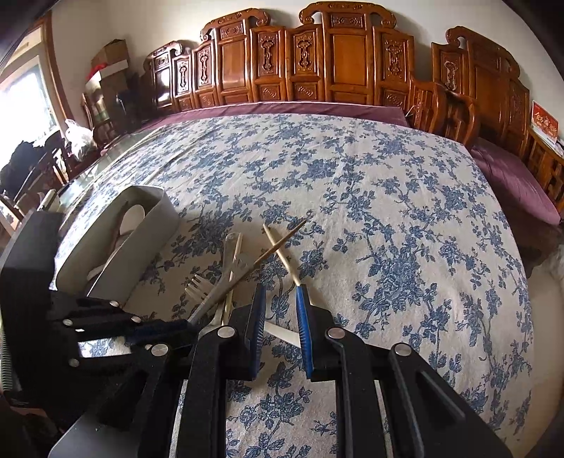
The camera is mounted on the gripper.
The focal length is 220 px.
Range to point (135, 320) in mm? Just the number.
137
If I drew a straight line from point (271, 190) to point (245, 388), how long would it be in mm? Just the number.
255
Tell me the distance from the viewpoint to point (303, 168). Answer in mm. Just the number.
339
